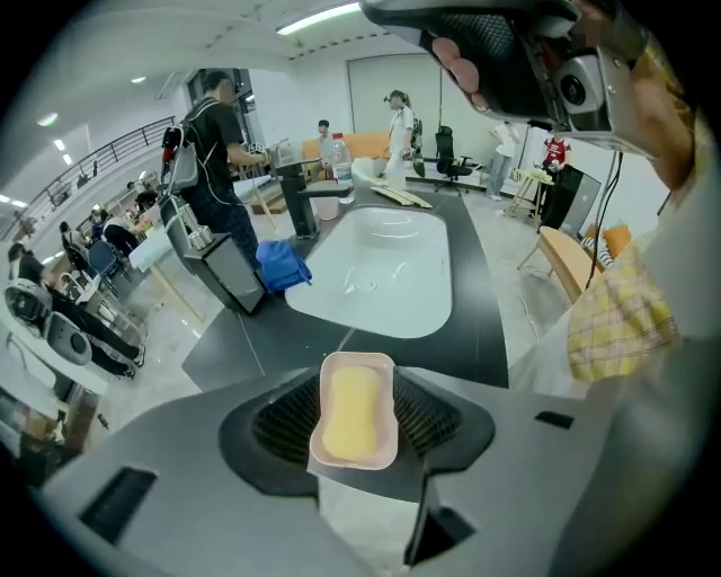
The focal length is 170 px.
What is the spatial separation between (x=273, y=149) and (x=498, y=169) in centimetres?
488.8

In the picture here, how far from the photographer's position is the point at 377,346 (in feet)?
0.713

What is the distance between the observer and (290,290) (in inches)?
11.87

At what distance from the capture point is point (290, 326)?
0.813 ft

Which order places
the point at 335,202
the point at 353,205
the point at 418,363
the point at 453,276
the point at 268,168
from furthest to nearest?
the point at 268,168, the point at 353,205, the point at 335,202, the point at 453,276, the point at 418,363

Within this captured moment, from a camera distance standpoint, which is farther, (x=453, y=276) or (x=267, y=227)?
(x=267, y=227)

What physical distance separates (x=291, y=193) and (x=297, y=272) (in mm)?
184

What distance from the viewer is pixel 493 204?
262.4cm

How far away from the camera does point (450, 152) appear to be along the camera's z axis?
261.9 cm

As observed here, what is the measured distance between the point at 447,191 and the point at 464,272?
12.727 feet

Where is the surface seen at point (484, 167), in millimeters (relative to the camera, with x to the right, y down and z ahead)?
(3010, -2845, 3000)

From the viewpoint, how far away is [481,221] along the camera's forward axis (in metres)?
2.168

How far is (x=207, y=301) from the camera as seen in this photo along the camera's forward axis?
1.417 m

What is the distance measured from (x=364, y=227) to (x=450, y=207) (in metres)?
0.297

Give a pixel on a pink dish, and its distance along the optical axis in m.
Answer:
[389, 416], 0.159 m

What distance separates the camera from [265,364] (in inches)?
8.16

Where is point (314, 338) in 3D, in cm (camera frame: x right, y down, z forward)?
(-6.1, 7.3, 23.1)

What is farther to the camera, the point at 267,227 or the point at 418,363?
the point at 267,227
